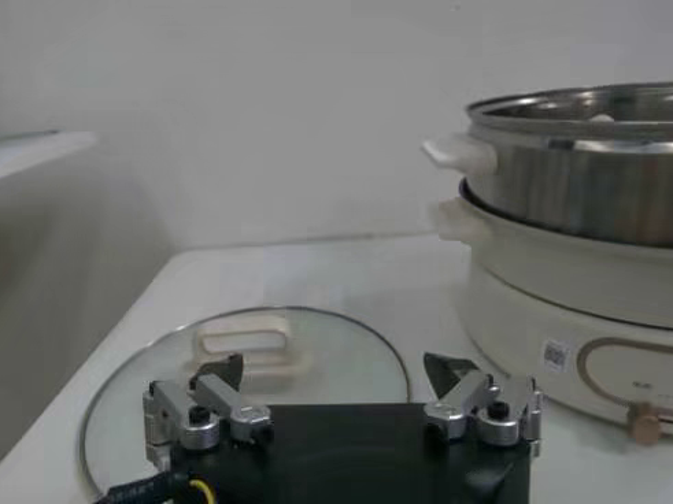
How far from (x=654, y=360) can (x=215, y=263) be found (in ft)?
1.796

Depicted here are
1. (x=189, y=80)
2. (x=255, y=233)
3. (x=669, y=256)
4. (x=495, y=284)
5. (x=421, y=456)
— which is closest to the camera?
(x=421, y=456)

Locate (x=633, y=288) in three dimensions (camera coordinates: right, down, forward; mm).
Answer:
(185, 23, 293)

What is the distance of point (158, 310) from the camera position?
548 millimetres

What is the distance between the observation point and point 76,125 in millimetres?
665

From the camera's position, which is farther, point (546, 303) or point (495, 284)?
point (495, 284)

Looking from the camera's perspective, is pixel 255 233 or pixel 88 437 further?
pixel 255 233

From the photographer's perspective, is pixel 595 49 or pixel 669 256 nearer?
pixel 669 256

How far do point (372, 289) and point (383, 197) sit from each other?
0.669ft

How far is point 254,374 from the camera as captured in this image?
38.5 cm

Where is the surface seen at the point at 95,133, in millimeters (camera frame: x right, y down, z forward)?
(-370, -181, 668)

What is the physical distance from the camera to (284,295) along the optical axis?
1.879ft

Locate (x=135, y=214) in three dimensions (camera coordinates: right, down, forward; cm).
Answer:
(-33.0, -6.1, 71.7)

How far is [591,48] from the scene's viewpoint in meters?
0.652

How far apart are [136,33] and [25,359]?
0.617 meters

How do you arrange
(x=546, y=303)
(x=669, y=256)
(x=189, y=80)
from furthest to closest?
(x=189, y=80) > (x=546, y=303) > (x=669, y=256)

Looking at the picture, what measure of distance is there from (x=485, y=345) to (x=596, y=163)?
185mm

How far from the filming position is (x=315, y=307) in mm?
537

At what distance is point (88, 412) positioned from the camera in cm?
36.5

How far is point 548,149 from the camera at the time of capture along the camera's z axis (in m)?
0.301

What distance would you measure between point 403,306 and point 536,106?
25.0cm

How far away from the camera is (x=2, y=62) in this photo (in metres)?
0.630

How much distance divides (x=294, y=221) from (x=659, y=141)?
53.3cm
